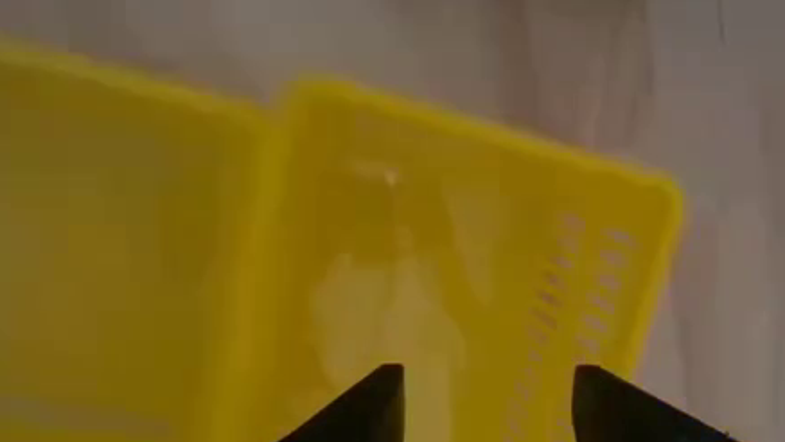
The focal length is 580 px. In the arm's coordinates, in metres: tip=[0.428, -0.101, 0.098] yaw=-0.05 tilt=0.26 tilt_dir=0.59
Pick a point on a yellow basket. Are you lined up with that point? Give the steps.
Yellow basket: pixel (464, 247)
Going straight down, the gripper lands at: (415, 295)
Gap right in the image ≈ 0.018 m
Gap up in the image ≈ 0.017 m
Image right, in the arm's axes = (cos(yaw), sin(yaw)) = (cos(-0.05), sin(-0.05)) = (0.999, -0.050)
Image up, in the arm's axes = (-sin(yaw), cos(yaw)) = (0.050, 0.999)
Move = gap right * image right + gap up * image up = 0.018 * (0.999, -0.050) + 0.017 * (0.050, 0.999) = (0.019, 0.016) m
New position = tip + move = (0.428, -0.101) + (0.019, 0.016) = (0.447, -0.085) m
Length of the move = sqrt(0.019^2 + 0.016^2) = 0.025 m
Lined up (within 0.02 m)? 0.025 >= 0.02, so no
